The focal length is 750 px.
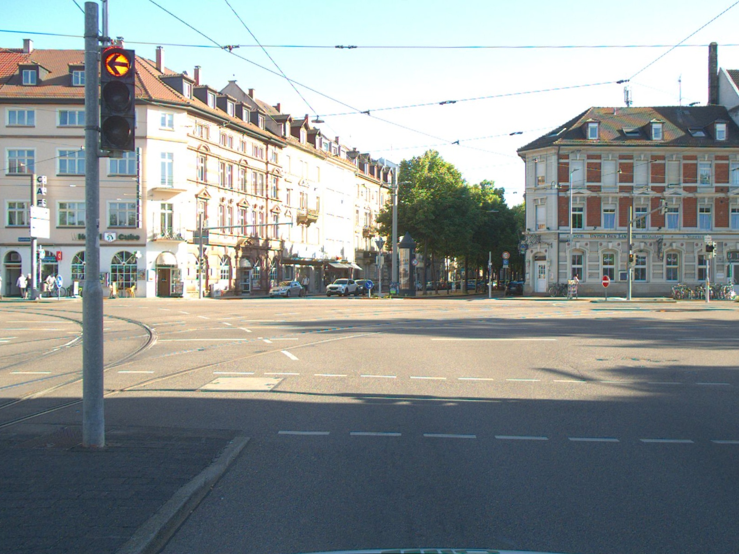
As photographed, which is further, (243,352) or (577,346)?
(577,346)

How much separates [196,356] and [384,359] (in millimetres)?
3195

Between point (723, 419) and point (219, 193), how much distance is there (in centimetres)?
6015

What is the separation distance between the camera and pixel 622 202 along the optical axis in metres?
57.2

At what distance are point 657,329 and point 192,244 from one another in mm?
46462

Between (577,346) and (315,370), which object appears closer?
(315,370)

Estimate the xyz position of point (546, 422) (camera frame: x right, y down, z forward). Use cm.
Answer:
(186, 145, 776)

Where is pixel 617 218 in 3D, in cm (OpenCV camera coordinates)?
(1927, -433, 5717)

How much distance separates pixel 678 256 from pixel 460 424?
55.1 meters

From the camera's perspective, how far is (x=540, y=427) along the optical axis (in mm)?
7523

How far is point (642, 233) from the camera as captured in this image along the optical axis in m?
57.0

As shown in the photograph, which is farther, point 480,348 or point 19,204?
point 19,204

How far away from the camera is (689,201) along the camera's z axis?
5712cm

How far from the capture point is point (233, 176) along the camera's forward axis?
67.5 metres

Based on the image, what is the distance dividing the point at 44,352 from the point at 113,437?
27.9ft

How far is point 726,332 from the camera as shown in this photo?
18.8m

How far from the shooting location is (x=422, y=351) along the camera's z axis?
1421cm

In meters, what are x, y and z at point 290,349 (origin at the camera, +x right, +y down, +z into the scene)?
(-1.50, 1.31, 14.26)

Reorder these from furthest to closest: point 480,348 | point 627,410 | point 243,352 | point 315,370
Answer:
point 480,348
point 243,352
point 315,370
point 627,410

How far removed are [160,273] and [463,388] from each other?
54.0m

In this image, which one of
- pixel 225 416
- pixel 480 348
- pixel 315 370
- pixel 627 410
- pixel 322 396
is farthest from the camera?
pixel 480 348

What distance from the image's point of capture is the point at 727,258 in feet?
185

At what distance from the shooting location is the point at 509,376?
11002mm
